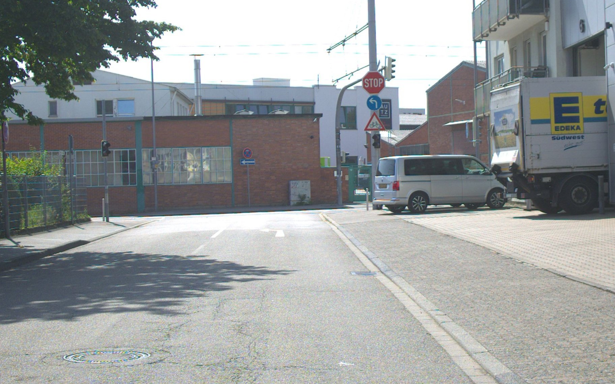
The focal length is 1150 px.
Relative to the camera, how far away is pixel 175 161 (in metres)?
62.8

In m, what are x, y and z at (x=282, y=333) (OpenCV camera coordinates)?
(-0.24, 1.35, 11.04)

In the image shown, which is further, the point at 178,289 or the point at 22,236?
the point at 22,236

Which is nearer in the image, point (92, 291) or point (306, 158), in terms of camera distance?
point (92, 291)

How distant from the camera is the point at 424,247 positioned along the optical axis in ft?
74.5

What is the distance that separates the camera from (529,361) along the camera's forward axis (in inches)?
355

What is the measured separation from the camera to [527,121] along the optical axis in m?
30.2

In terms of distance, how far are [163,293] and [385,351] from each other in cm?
550

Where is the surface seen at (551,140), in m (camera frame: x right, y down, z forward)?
(6.34, -1.34, 30.02)

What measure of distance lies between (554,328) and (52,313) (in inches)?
222

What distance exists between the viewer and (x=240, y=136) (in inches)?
2503

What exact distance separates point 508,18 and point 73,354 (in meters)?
29.1

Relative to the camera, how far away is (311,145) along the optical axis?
212 ft

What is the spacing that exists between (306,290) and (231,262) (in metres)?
5.06

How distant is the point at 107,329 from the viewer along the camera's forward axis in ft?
37.1

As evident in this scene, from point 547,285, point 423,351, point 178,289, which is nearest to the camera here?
point 423,351

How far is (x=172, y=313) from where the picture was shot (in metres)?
12.7

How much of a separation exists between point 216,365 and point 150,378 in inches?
27.9

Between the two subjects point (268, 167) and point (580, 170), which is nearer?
point (580, 170)

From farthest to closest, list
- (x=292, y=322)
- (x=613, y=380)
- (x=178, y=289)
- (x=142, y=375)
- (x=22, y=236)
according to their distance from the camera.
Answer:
(x=22, y=236), (x=178, y=289), (x=292, y=322), (x=142, y=375), (x=613, y=380)

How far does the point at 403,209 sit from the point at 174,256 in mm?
18967

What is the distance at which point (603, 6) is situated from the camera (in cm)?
3117

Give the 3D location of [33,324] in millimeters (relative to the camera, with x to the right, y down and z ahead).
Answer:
(-2859, 1375, 12032)
